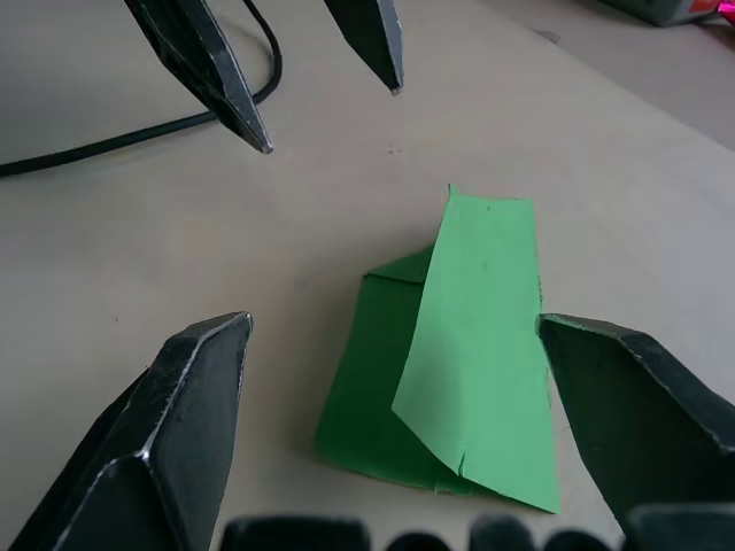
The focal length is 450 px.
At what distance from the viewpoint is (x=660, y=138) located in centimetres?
24.0

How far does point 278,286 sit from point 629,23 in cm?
36.4

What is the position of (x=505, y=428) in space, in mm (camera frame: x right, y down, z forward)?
(38, 43, 122)

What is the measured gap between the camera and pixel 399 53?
5.58 inches

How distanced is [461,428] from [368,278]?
2.72 inches

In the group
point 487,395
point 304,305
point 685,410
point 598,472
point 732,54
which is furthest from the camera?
point 732,54

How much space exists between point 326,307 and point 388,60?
0.08 m

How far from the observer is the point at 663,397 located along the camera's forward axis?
6.4 centimetres

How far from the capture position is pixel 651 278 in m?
0.17

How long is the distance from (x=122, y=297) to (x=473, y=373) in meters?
0.12

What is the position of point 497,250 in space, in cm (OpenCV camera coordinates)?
(4.6, -0.8, 15.9)

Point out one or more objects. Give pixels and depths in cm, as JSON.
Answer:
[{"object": "wedge", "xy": [461, 356], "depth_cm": 12.7}]

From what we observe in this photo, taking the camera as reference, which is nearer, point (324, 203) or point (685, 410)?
point (685, 410)

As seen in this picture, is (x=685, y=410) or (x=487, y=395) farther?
(x=487, y=395)

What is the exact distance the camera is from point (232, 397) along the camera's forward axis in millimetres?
89

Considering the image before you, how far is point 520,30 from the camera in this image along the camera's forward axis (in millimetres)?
328

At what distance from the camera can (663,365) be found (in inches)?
2.65

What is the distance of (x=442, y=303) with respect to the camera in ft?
0.44
